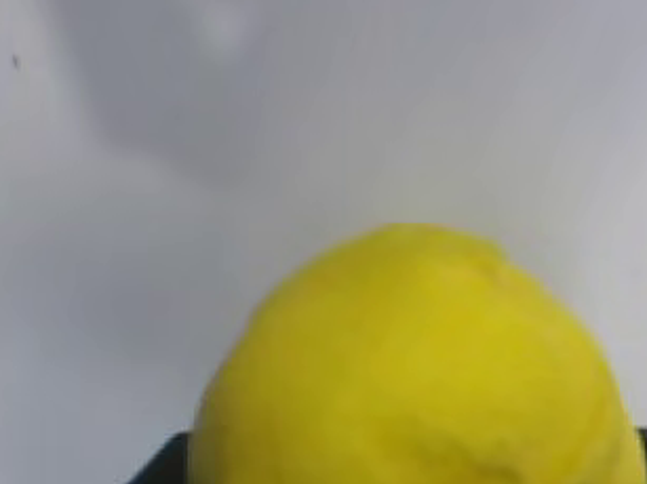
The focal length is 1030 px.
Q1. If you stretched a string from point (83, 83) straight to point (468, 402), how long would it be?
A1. 7.8 centimeters.

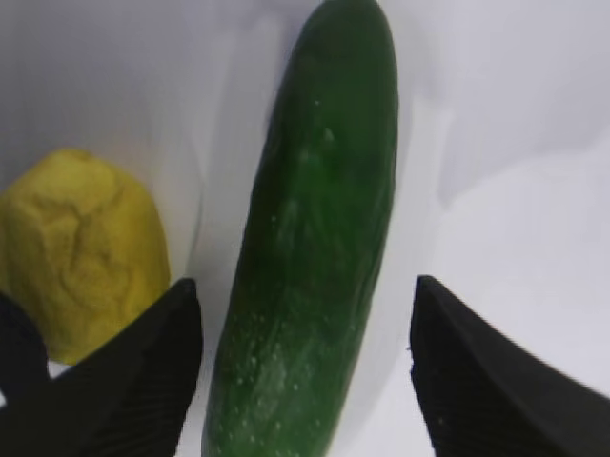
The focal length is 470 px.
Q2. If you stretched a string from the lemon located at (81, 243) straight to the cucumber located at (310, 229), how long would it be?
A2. 6.9 centimeters.

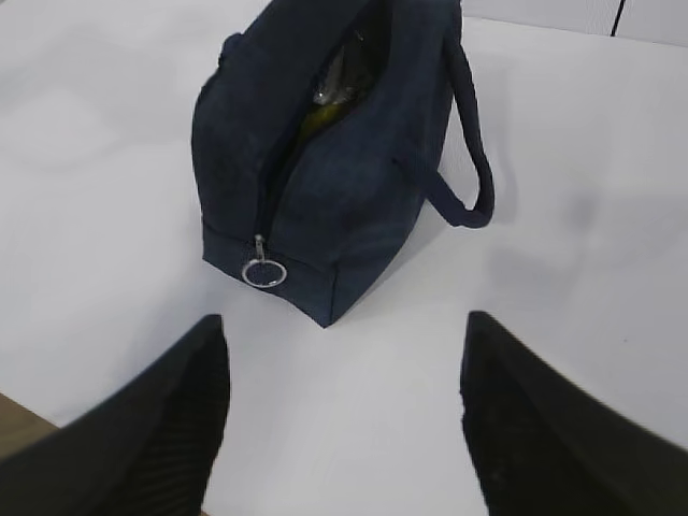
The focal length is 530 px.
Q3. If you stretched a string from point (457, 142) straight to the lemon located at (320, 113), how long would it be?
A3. 23.8 centimeters.

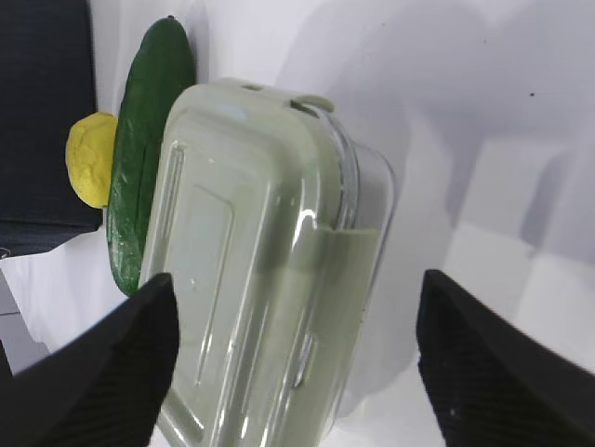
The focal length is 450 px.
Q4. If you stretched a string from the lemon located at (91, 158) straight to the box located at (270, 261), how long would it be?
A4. 22.9 centimeters.

